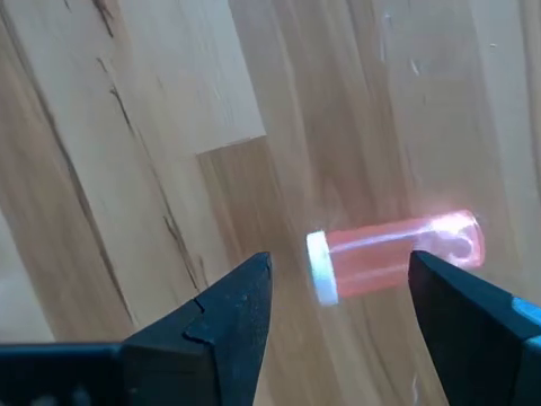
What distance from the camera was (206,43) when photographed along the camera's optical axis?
14.8 centimetres

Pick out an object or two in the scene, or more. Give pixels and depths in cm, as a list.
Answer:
- small bottle (395,256): 13.8 cm

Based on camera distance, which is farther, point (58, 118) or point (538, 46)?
point (58, 118)

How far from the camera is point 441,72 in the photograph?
13.2 centimetres

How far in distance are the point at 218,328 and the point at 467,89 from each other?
0.12 meters

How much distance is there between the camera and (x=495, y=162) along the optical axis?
0.13 meters

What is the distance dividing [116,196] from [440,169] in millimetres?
138

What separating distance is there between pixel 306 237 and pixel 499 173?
3.21 inches

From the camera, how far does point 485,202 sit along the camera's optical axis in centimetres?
13.7

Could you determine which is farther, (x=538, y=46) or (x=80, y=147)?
(x=80, y=147)

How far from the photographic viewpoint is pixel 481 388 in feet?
0.22

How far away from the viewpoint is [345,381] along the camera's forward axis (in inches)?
6.45

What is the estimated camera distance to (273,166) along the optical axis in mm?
152

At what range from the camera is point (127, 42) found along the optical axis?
155 mm

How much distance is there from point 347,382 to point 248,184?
10.1 cm

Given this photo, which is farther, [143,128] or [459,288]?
[143,128]

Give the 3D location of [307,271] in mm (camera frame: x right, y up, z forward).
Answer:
(16, -29, 157)

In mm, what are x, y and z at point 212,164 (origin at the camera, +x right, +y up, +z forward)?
(-24, 16, 157)
